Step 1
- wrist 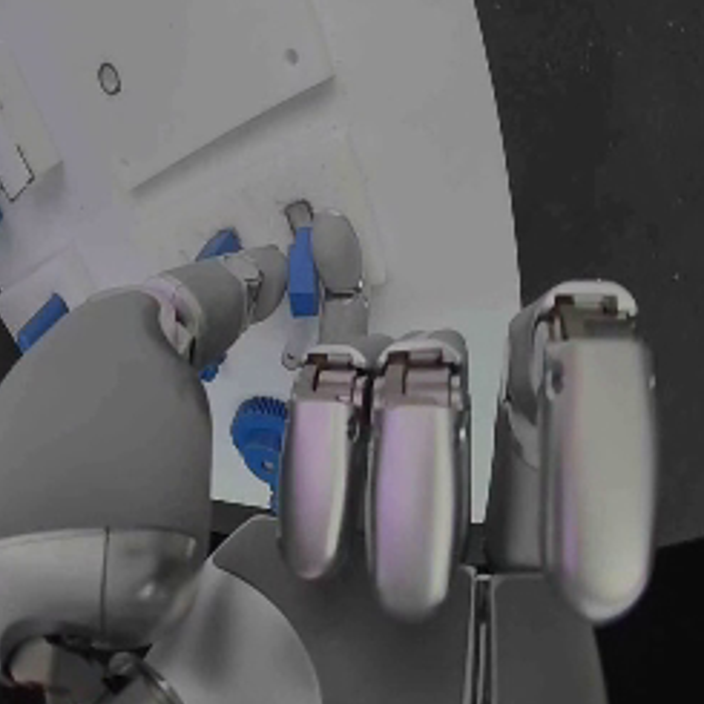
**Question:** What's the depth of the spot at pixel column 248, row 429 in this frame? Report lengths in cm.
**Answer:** 22.2

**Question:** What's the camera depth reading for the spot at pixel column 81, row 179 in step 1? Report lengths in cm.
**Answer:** 16.6

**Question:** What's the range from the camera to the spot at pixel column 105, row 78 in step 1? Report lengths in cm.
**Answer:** 12.4

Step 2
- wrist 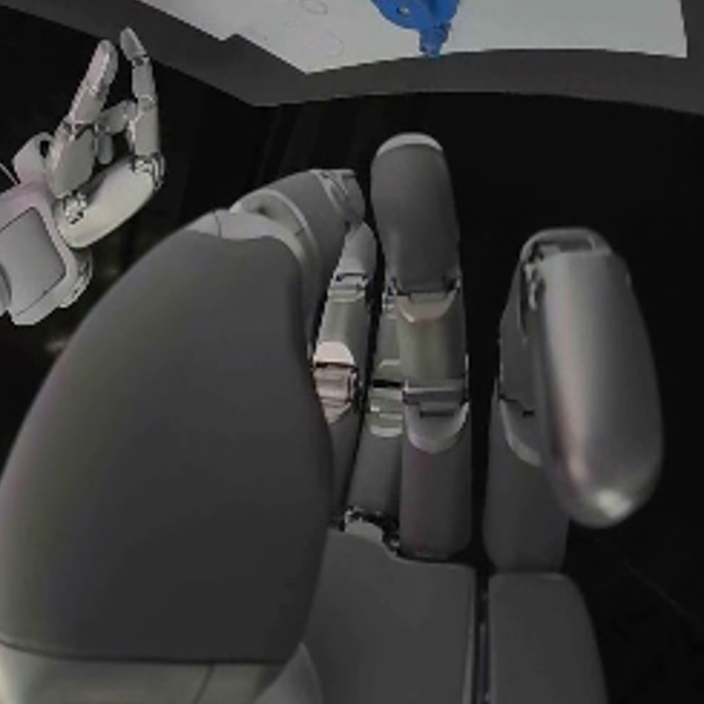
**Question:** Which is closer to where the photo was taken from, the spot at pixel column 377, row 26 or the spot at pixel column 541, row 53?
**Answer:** spot at pixel column 541, row 53

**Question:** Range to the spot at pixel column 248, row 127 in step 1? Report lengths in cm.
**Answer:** 13.7

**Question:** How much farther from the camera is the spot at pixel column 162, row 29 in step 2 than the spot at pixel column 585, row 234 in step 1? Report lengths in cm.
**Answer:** 26.1

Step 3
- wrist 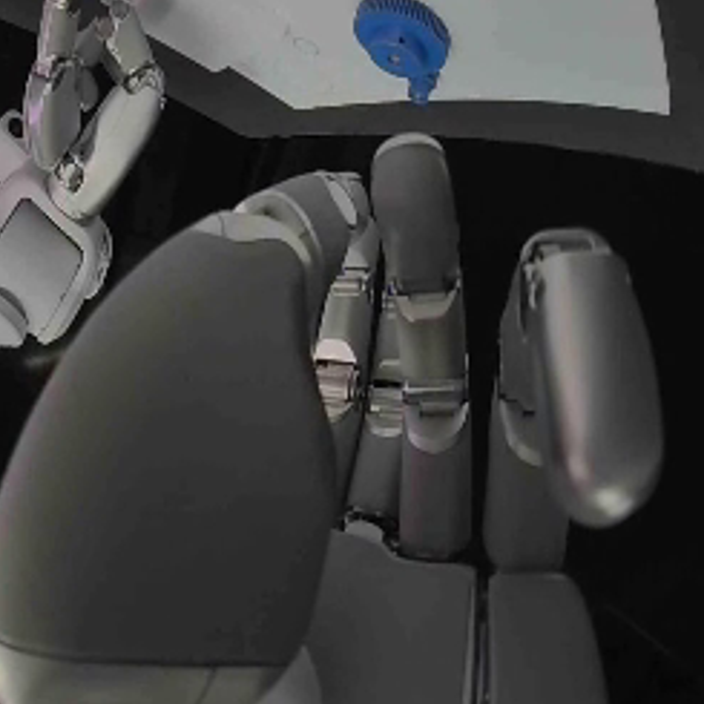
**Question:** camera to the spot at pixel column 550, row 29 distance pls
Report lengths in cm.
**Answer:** 16.1

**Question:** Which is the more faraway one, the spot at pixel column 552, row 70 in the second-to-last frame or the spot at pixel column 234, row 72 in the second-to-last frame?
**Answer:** spot at pixel column 234, row 72 in the second-to-last frame

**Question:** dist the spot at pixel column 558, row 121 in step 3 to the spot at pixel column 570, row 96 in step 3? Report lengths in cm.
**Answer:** 4.6

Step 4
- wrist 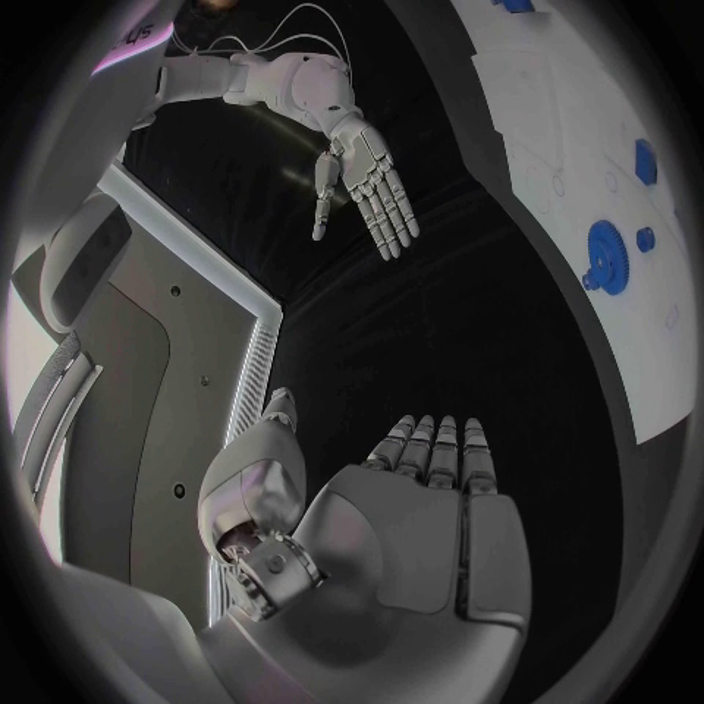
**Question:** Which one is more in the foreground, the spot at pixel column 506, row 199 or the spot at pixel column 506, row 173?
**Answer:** spot at pixel column 506, row 173

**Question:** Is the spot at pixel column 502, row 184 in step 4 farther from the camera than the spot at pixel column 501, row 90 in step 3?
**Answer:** yes

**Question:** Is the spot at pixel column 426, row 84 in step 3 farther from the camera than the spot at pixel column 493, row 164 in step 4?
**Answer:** no

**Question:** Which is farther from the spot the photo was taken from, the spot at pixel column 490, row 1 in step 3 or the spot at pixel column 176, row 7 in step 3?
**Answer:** spot at pixel column 176, row 7 in step 3

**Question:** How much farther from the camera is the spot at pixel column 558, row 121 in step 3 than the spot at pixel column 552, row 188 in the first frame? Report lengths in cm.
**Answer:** 11.1

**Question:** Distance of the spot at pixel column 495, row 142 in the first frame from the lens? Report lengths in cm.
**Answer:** 12.6

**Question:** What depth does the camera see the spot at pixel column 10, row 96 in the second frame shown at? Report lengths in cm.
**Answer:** 70.1

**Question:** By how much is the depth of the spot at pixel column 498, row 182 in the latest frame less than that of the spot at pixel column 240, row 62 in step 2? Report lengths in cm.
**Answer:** 15.2

